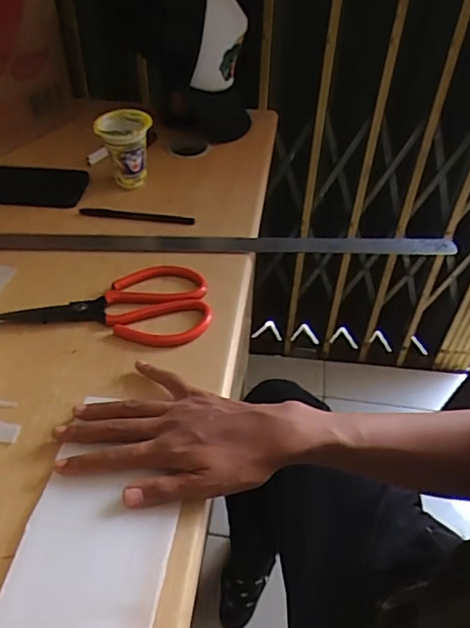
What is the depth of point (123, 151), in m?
0.65
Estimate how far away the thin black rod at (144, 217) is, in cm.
65.8
